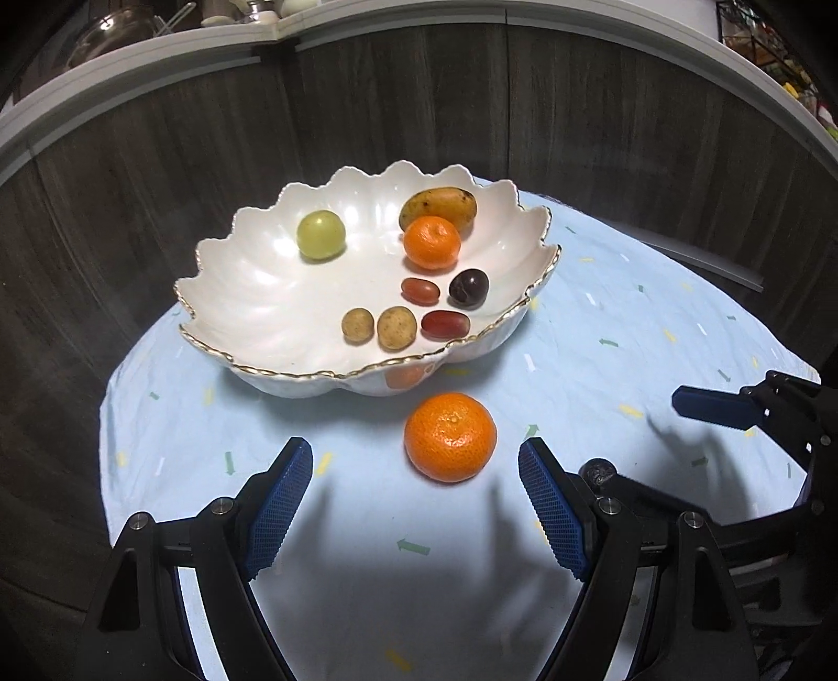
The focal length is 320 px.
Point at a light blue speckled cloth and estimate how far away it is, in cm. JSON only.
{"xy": [624, 325], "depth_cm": 21.6}
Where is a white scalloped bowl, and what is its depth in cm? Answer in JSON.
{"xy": [266, 310], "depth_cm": 24.2}
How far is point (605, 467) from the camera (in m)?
0.141
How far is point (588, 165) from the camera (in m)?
0.371
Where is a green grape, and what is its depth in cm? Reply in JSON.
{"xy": [321, 232], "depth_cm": 26.5}
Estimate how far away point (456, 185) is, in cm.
28.3
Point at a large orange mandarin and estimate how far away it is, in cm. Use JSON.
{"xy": [449, 434], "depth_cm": 14.1}
